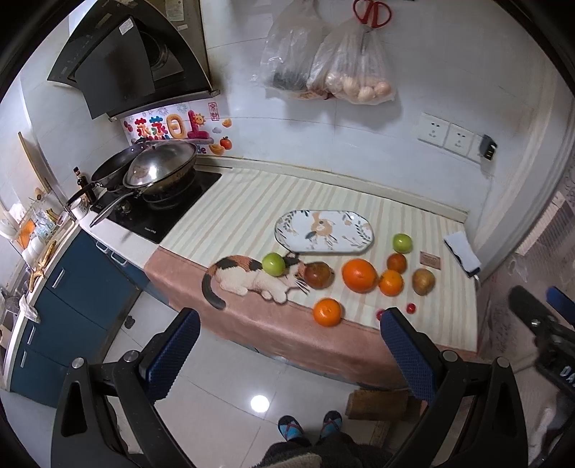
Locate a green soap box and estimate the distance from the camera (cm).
I can't answer that: there isn't a green soap box in the photo.
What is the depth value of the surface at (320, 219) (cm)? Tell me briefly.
Depth: 65.5 cm.
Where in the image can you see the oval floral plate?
(323, 231)
